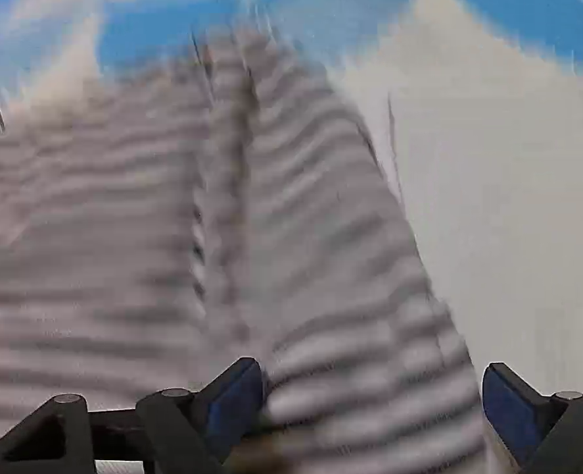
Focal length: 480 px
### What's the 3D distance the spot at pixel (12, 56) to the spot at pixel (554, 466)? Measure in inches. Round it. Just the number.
20

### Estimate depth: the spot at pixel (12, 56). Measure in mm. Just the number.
401

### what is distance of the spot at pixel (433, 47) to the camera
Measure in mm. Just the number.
311

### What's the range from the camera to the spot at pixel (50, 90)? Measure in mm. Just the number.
356

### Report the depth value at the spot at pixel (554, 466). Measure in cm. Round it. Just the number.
6

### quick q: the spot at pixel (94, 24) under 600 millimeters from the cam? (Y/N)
Y

